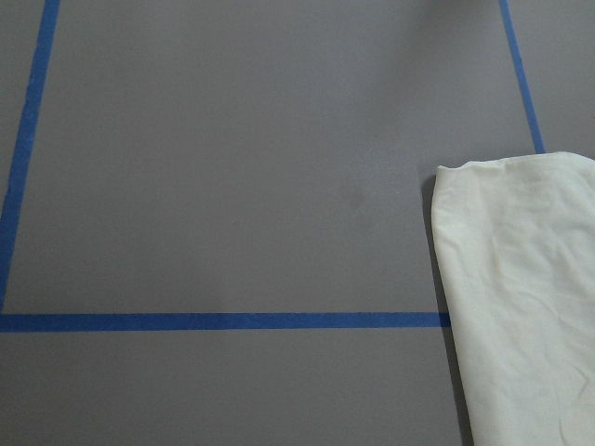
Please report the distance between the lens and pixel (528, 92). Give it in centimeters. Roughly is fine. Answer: 39cm
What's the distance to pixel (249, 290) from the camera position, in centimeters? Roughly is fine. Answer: 28cm
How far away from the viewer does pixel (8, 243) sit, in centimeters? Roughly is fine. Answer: 25cm
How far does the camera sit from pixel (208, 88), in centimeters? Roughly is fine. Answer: 32cm
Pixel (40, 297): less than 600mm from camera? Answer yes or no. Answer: Yes
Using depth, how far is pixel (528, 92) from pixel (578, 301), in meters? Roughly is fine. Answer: 0.19m
